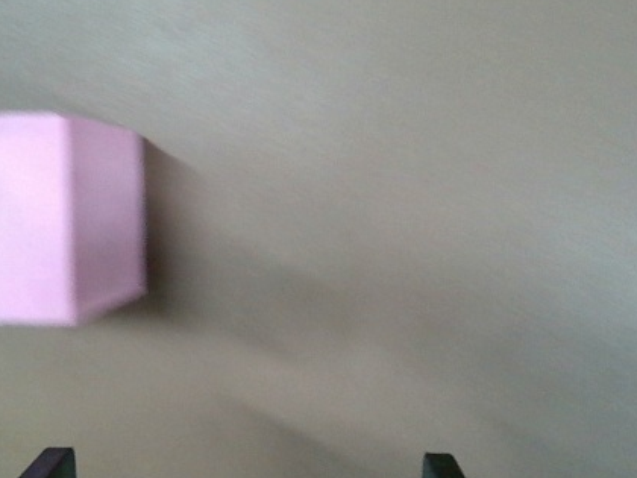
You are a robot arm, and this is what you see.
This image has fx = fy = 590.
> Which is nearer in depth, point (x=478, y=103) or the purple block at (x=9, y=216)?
the purple block at (x=9, y=216)
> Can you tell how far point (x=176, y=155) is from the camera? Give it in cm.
~22.5 cm
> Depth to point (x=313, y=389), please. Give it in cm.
~23.2 cm
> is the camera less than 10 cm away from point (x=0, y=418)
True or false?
false
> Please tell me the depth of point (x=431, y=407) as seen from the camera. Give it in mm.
~230 mm
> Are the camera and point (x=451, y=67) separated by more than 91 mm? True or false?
true
